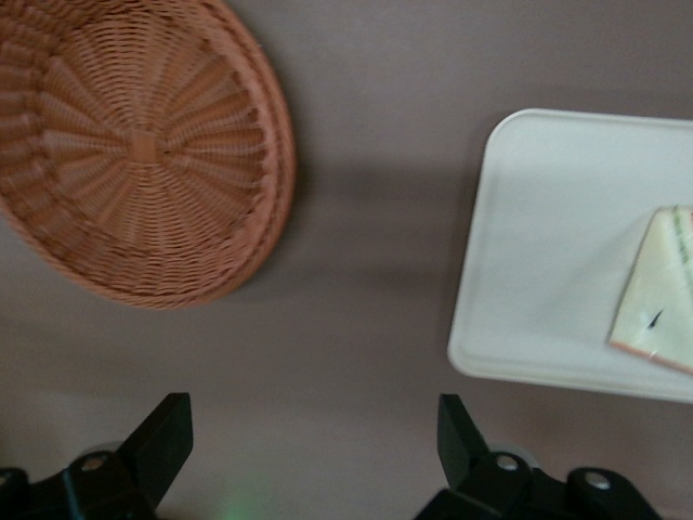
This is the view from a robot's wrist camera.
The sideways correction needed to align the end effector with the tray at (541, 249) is 19cm right.
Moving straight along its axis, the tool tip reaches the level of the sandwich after 23cm.
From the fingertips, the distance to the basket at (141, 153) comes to 33cm.
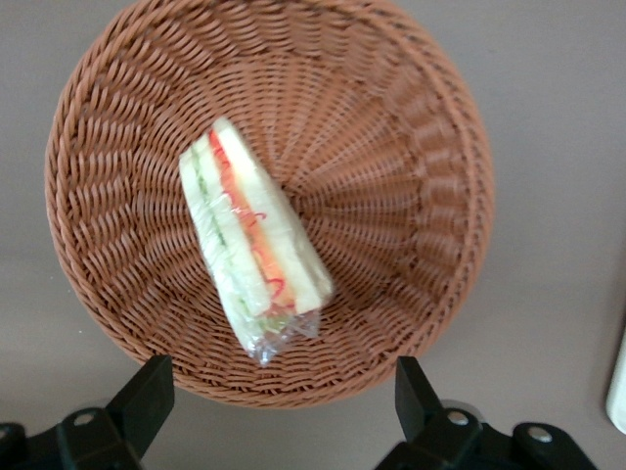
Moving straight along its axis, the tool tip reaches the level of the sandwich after 5cm.
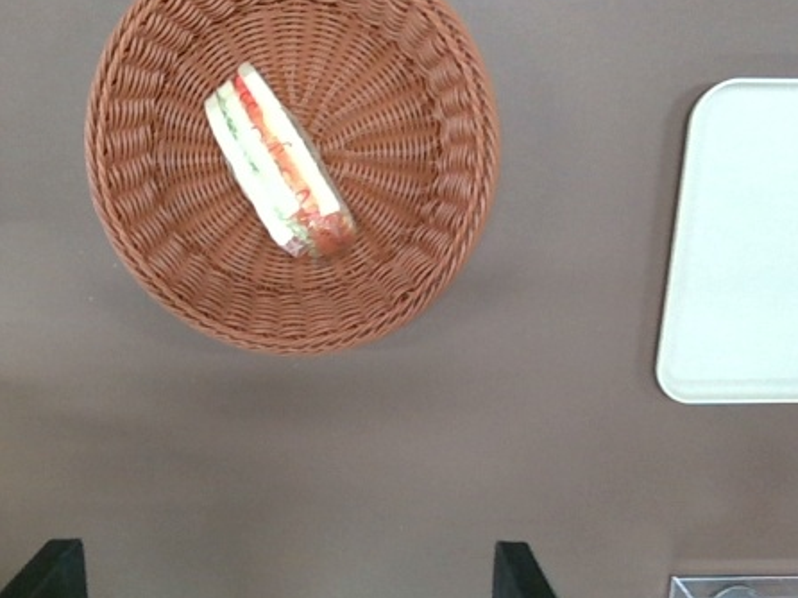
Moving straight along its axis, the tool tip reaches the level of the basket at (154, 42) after 36cm.
